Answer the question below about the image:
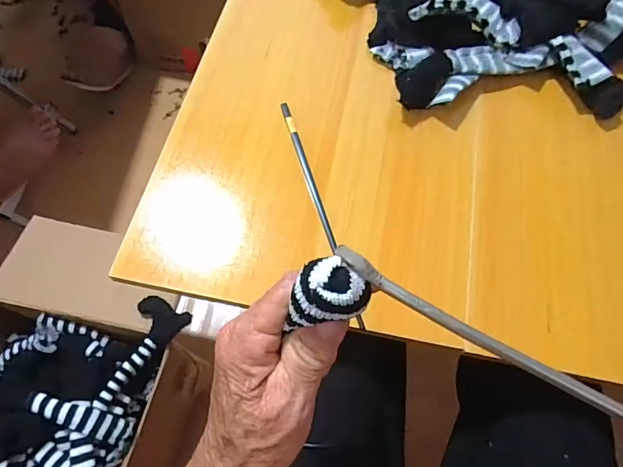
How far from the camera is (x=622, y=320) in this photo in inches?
13.99

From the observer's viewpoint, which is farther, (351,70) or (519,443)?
(351,70)

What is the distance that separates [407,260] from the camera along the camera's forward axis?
0.380 m

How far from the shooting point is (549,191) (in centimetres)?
41.1

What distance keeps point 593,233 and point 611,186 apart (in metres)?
0.057

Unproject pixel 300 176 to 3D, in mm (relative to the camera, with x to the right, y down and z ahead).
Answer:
(-10, -53, 412)

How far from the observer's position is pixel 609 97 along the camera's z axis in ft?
1.435

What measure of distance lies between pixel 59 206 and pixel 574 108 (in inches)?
39.43

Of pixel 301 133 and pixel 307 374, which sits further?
pixel 301 133

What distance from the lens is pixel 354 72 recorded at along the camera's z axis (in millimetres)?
471

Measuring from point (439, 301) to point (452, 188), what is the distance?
112 millimetres

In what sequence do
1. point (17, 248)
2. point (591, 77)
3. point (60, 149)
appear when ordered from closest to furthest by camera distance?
point (591, 77) → point (17, 248) → point (60, 149)

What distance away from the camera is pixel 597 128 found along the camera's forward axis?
0.439 metres

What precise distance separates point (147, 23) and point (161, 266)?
907 millimetres

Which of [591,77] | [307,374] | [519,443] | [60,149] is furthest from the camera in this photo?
[60,149]

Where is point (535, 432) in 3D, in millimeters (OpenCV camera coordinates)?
(185, 164, 368)

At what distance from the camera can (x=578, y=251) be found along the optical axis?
38.4cm

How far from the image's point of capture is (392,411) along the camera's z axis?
41.8cm

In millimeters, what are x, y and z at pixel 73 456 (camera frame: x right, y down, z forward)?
(-272, 256, 504)

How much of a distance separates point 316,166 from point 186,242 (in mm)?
139

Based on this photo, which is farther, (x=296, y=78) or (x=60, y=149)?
(x=60, y=149)

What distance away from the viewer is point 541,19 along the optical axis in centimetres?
45.5

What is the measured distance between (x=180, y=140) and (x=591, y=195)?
0.388 meters
